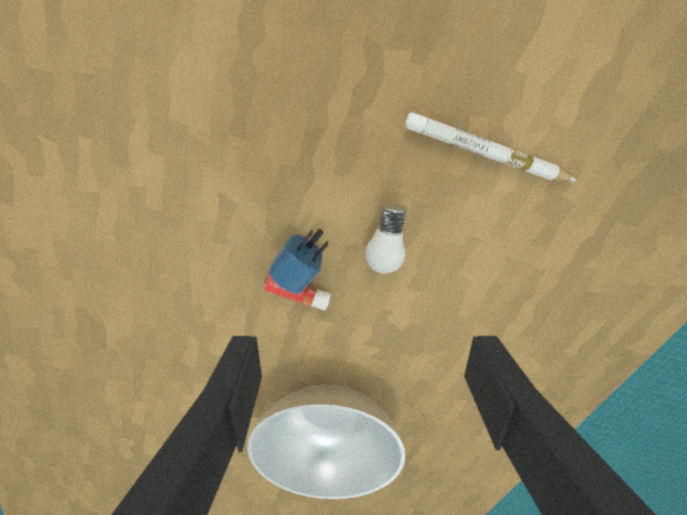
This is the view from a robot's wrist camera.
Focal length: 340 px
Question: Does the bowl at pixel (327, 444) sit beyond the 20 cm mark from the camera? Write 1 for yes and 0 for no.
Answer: 1

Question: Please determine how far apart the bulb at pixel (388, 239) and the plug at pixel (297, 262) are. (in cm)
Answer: 6 cm

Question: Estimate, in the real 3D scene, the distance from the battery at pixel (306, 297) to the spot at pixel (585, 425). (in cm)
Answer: 169 cm

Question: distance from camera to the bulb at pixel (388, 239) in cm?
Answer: 22 cm

